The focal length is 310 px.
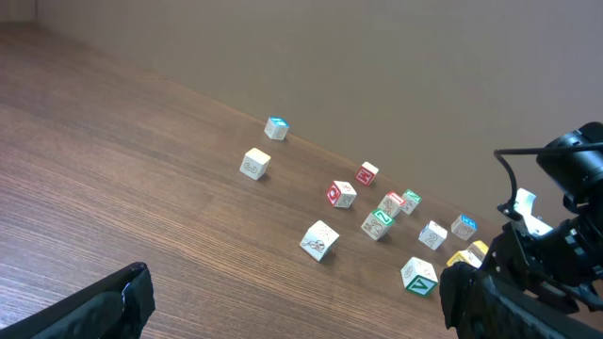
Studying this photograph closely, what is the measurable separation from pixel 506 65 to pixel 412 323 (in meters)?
0.46

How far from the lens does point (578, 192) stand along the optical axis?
0.30 m

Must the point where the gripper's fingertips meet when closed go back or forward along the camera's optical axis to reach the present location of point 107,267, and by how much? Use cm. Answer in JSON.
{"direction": "forward", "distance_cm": 14.9}

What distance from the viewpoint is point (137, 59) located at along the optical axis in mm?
586

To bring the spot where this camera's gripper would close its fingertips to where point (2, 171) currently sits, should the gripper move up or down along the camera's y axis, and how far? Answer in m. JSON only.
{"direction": "up", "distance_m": 0.032}

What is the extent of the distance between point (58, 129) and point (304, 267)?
32.6 cm

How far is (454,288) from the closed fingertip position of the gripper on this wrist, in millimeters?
48

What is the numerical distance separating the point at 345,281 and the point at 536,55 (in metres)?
0.50

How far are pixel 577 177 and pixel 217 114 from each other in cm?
51.1

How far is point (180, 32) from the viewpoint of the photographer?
55.5cm

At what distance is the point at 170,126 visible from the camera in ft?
1.50

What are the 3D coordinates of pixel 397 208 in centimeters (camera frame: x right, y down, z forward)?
(15.3, 6.2, 49.5)

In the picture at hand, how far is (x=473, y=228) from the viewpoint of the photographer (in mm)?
536

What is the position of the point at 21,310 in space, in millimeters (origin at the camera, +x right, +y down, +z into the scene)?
(-184, 92, 199)

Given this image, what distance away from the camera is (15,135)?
0.32 metres

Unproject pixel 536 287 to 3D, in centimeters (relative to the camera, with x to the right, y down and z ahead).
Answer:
(24.5, 12.3, 31.7)

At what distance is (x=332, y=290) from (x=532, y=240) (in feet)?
0.75

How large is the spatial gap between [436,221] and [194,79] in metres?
0.54

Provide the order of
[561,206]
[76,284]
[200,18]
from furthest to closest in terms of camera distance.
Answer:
[561,206] > [200,18] > [76,284]

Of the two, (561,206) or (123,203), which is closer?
(123,203)

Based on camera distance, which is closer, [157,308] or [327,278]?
[157,308]

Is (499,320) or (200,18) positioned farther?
(200,18)

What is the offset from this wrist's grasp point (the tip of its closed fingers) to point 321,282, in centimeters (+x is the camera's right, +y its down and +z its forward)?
(2.1, 8.7, 23.4)

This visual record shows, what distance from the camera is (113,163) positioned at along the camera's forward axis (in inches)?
13.57

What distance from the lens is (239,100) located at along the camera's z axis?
1.981ft

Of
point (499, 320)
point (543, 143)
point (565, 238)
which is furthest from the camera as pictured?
point (543, 143)

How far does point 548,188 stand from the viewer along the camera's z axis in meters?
0.62
